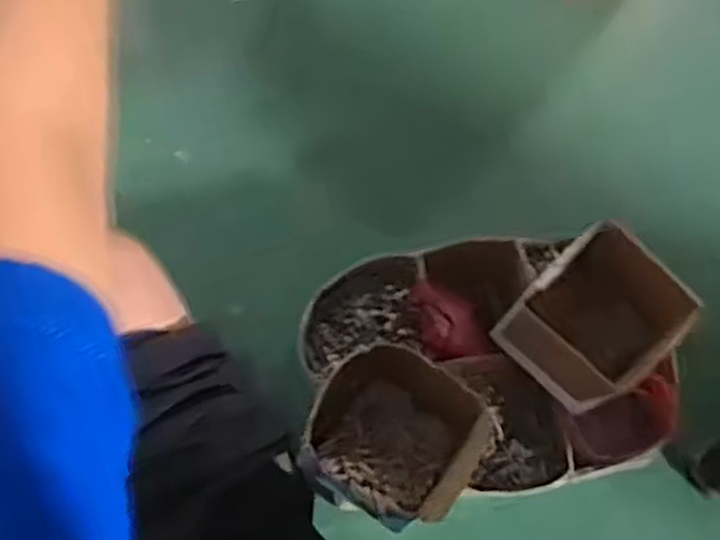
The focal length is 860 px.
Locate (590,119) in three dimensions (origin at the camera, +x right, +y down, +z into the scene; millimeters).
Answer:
(352, -228, 1392)

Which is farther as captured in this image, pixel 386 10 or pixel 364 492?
pixel 386 10

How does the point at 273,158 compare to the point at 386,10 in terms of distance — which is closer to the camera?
the point at 273,158

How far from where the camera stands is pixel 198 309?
0.972m

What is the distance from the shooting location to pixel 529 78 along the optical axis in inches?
56.04

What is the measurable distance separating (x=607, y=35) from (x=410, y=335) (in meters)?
0.620

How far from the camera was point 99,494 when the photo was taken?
0.729 ft

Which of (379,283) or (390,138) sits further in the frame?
(390,138)

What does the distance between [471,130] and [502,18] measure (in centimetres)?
18.4

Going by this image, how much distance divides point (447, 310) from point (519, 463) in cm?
19.0

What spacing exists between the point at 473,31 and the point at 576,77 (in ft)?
0.589

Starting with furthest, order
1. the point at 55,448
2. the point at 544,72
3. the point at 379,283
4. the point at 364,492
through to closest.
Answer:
the point at 544,72 → the point at 379,283 → the point at 364,492 → the point at 55,448

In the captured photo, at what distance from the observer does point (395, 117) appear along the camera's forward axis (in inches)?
60.80

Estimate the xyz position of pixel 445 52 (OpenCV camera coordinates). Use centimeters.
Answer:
(13.6, -35.2, 146.8)

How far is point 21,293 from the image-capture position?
22.2 centimetres

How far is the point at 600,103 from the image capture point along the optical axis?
137.6 centimetres

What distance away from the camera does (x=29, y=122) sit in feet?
0.830

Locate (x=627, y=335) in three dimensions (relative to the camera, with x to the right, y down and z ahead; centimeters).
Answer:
(26.6, 6.7, 88.5)

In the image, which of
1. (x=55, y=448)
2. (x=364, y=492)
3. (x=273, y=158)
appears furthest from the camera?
(x=273, y=158)

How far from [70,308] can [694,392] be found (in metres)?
0.900

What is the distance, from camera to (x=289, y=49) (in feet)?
5.042

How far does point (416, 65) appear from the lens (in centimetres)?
149.5

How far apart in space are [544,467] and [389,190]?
0.747m
